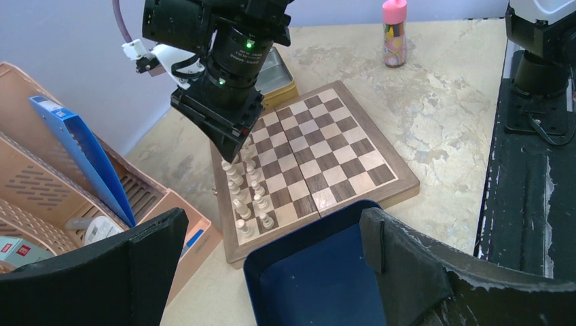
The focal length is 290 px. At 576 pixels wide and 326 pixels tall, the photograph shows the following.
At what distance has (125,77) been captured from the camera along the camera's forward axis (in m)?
0.67

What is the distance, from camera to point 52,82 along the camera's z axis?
0.56m

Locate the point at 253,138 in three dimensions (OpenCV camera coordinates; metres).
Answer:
(-0.073, -0.052, 0.546)

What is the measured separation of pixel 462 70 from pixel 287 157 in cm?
36.9

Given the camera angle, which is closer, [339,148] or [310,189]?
[310,189]

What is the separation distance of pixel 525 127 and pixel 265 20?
39.9cm

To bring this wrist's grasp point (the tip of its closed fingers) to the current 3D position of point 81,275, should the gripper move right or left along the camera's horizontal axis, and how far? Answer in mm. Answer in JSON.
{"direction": "left", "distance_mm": 46}

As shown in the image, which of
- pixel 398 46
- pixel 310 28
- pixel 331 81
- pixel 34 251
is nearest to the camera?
pixel 34 251

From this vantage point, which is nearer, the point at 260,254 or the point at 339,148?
the point at 260,254

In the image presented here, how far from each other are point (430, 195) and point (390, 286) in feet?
1.08

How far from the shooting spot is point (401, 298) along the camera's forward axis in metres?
0.10

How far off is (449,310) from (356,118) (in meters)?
0.45

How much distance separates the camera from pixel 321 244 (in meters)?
0.40

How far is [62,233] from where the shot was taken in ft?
1.73

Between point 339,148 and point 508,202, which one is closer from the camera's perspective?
point 508,202

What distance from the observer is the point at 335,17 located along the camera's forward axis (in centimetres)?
82.3

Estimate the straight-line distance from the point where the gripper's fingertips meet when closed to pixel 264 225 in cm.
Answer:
27.0

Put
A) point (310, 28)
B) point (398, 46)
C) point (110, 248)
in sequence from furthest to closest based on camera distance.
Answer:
point (310, 28) > point (398, 46) > point (110, 248)

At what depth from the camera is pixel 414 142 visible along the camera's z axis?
0.47m

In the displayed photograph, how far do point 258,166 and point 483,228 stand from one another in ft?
1.09

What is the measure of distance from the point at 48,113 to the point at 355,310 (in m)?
0.49

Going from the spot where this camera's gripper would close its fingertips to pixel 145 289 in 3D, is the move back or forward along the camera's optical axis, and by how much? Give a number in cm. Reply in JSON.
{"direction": "back", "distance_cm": 4.3}

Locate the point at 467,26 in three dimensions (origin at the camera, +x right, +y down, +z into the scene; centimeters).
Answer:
(37.7, -29.9, 62.1)

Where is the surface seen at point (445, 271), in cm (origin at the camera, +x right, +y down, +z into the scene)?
(3.9, 2.7, 7.4)

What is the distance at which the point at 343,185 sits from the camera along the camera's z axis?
42.4 centimetres

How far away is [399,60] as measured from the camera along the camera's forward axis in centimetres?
58.6

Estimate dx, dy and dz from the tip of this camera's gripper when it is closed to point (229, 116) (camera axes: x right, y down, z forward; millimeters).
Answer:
(-68, -84, 203)
